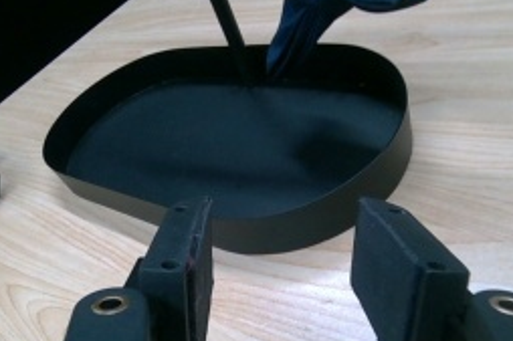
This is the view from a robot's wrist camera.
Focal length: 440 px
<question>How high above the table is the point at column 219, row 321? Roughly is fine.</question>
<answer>It's 0 inches up.</answer>
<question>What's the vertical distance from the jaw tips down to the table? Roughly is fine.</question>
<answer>The tips are 4 inches up.</answer>
